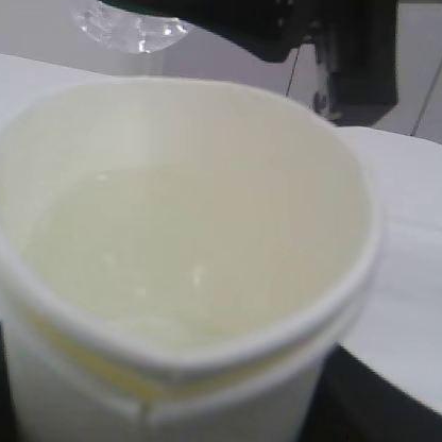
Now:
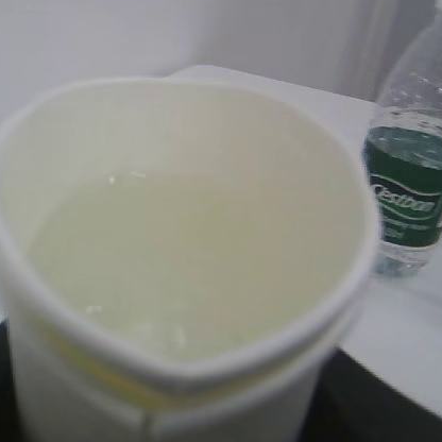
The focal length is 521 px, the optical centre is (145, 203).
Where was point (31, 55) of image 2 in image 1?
out of view
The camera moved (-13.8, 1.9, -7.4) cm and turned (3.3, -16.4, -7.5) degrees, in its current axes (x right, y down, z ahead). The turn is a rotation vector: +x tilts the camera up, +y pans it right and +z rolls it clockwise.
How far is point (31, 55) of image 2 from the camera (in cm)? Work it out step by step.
In image 1: out of view, so can't triangulate
Depth: about 47.4 cm
